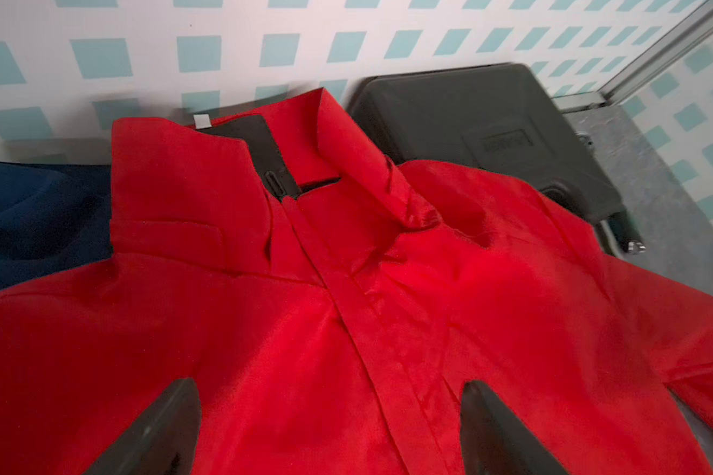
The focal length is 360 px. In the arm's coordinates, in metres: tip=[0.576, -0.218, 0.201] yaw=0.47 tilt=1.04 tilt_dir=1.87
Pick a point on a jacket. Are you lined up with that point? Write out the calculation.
Jacket: pixel (330, 306)
Where the gripper would land, going straight down: (271, 415)
Offset right in the picture ≈ 0.032 m
Offset up in the picture ≈ 0.052 m
Picture right, in the arm's axes = (cos(yaw), sin(yaw)) = (cos(0.47), sin(0.47)) = (0.892, 0.453)
Picture up, in the arm's axes = (-sin(yaw), cos(yaw)) = (-0.453, 0.892)
Move = offset right · picture right + offset up · picture up = 0.032 · (0.892, 0.453) + 0.052 · (-0.453, 0.892) = (0.005, 0.061) m
Goal = tip + move = (0.576, -0.218) + (0.005, 0.061) = (0.581, -0.157) m
Distance to move = √(0.005² + 0.061²) = 0.061 m
Lined up (within 0.02 m)? 0.061 ≥ 0.02, so no
